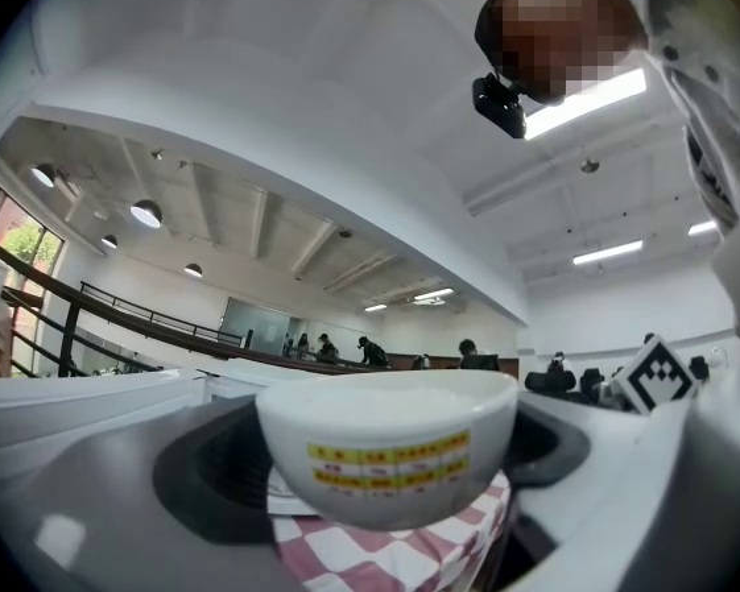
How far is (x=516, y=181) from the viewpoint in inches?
82.43

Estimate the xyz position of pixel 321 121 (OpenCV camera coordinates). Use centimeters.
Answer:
(-48.0, -165.0, 151.4)

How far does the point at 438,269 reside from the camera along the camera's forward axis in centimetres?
219.2

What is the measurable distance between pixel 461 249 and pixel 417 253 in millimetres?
844

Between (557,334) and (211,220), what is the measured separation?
28.489ft

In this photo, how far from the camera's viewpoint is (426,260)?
205.4 centimetres

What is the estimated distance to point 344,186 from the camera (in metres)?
1.546

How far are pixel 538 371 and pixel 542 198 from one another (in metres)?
3.651

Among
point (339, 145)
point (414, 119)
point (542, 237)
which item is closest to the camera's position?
point (339, 145)

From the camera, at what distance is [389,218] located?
1769 mm

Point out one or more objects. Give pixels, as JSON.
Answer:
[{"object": "yellow label", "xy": [385, 460]}]

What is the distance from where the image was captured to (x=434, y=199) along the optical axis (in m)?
2.268

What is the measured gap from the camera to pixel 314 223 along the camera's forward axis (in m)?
4.171

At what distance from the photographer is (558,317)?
11.305ft

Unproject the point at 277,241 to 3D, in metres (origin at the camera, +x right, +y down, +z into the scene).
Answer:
(-2.520, -1.471, 5.089)

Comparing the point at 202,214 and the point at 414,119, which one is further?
the point at 202,214

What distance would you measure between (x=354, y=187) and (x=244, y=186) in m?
3.095

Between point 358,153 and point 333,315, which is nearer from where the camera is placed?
point 358,153
